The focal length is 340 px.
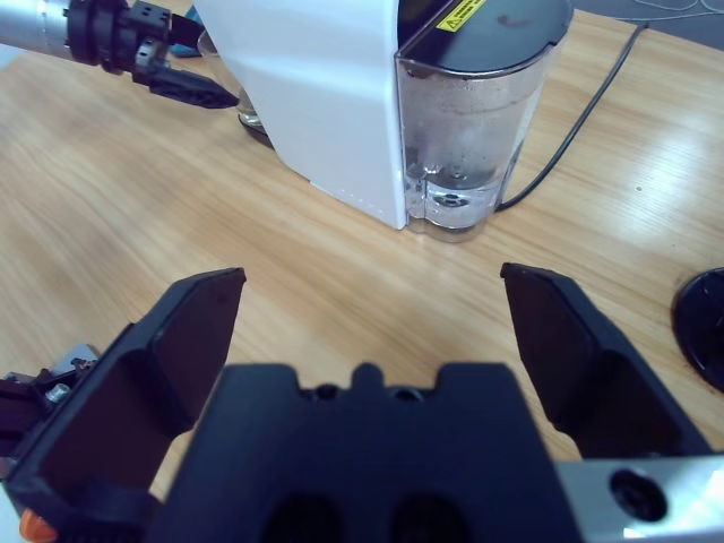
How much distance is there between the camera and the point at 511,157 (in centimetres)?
25.2

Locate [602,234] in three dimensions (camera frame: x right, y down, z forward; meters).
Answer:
(0.209, -0.047, 0.302)

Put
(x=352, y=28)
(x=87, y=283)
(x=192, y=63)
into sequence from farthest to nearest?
1. (x=192, y=63)
2. (x=87, y=283)
3. (x=352, y=28)

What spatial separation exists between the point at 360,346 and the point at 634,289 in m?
0.234

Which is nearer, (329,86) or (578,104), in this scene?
(329,86)

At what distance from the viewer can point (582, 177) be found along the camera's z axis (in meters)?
0.330

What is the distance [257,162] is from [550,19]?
12.75 inches

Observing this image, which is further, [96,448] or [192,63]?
[192,63]

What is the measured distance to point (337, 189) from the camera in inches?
13.62

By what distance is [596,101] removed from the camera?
14.38 inches

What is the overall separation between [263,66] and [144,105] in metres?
0.348

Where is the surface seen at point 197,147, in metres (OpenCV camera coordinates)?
(-0.222, -0.179, 0.430)

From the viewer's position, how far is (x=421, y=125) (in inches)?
8.49

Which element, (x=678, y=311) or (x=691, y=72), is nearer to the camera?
(x=678, y=311)

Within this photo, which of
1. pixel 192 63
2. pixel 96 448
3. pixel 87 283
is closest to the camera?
pixel 96 448

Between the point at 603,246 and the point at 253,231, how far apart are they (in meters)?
0.338

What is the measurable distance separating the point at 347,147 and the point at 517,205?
17.4 cm

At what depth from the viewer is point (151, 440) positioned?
0.077m

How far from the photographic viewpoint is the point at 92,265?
0.373m

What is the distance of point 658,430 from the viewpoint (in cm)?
6.1

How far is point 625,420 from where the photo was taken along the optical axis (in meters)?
0.069

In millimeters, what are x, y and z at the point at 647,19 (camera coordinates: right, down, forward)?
(1287, -1244, 1485)

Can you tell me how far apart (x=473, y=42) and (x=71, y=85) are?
0.702 meters
